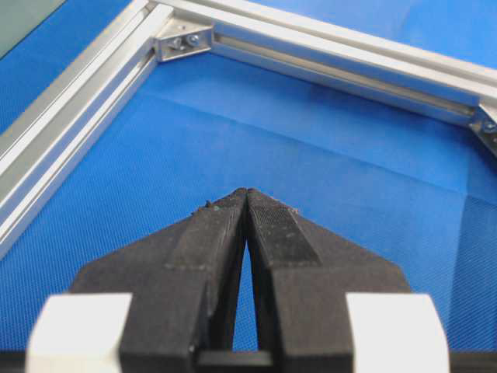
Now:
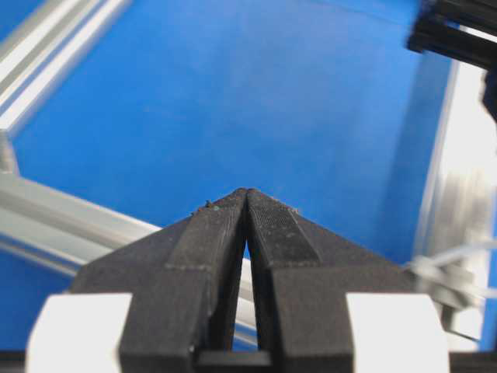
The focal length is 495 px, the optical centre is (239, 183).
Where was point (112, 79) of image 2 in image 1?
[59, 277]
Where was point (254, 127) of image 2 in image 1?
hidden
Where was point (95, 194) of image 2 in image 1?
out of view
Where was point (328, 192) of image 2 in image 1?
out of view
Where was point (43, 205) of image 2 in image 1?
out of view
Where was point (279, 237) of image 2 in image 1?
on the gripper
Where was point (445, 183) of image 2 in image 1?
out of view
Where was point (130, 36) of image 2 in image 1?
[93, 201]
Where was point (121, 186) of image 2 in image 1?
out of view
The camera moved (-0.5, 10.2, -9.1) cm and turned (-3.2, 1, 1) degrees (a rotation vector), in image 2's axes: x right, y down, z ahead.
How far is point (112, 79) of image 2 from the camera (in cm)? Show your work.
In image 1: (59, 277)
Lens distortion: small
Without the rotation = (59, 277) rotated by (3.2, -1, -1) degrees = (52, 252)
Disparity in y = 252 - 79 = 173 px
Pixels from centre = 252 - 183 = 69 px
Depth = (focal length * move down - pixels from centre * move ahead) / disparity = (495 * 10.2 - 69 * (-9.1)) / 173 = (5049 - (-627.9)) / 173 = 5676.9 / 173 = 32.8 cm
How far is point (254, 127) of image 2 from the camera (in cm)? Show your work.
In image 1: hidden, so can't triangulate
Depth by eye ~ 31.3 cm
